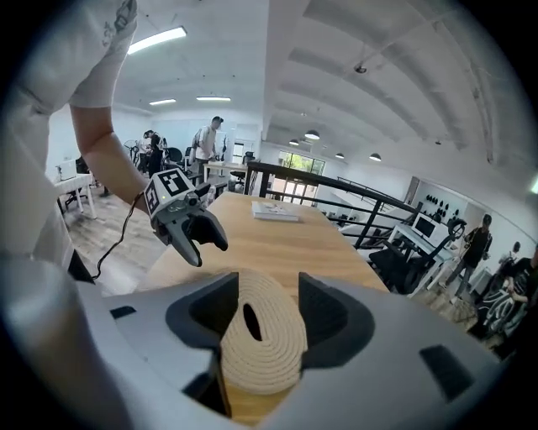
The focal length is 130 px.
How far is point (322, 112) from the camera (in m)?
3.966
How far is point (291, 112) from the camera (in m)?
4.453
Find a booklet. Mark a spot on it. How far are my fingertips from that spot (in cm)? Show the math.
Where the fingertips would meet: at (259, 272), depth ~ 10.7 cm
Booklet: at (275, 212), depth ~ 70.9 cm
Forward = object depth - fingertip depth = 70.9 - 10.7 = 60.2 cm
Right of the fingertips ~ 4.9 cm
Down from the fingertips ~ -5.7 cm
Straight-line distance = sqrt(forward**2 + right**2 + down**2) = sqrt(60.2**2 + 4.9**2 + (-5.7)**2) = 60.7 cm
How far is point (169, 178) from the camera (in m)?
0.210
